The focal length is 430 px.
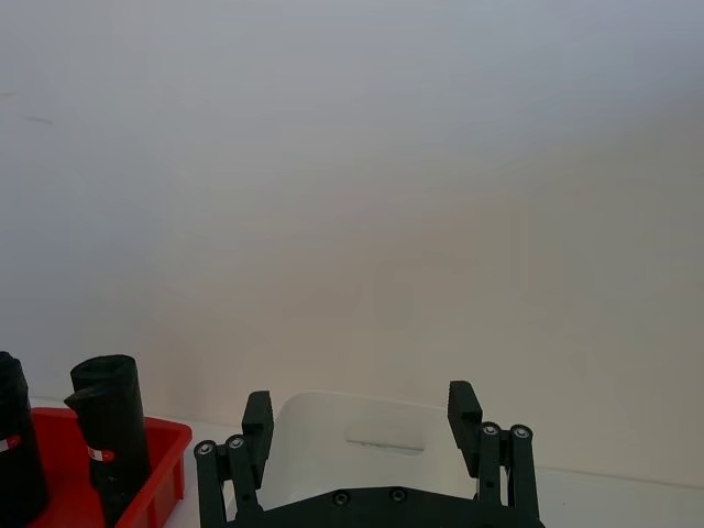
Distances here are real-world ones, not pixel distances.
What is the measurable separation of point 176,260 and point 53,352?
22.0 centimetres

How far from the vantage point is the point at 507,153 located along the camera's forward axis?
40.4 cm

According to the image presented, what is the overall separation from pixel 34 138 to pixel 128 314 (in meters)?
0.213

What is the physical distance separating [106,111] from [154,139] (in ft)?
0.186

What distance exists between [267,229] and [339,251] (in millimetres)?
79

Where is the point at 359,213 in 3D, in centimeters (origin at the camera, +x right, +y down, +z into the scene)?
(0.9, -5.1, 43.8)

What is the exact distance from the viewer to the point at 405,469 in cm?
41.7

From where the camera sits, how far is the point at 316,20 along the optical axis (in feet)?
1.285

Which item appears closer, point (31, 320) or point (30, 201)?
point (30, 201)

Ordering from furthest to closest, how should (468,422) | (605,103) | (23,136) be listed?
(23,136)
(605,103)
(468,422)

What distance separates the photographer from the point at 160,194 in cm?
45.8

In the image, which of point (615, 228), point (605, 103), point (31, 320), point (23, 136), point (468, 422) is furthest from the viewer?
point (31, 320)

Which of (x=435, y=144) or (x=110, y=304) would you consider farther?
(x=110, y=304)

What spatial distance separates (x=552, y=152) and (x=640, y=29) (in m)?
0.117

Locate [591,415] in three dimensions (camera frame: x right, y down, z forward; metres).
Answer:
(0.264, 0.166, 0.472)

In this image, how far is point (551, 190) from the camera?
1.341ft

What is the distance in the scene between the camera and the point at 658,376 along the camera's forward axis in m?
0.449

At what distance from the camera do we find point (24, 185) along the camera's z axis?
1.556 ft

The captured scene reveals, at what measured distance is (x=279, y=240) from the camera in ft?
1.498

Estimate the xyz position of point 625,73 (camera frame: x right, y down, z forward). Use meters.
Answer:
(0.239, -0.167, 0.373)

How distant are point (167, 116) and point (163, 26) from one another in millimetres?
81

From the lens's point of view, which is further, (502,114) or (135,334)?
(135,334)

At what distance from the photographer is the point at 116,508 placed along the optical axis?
36.5cm
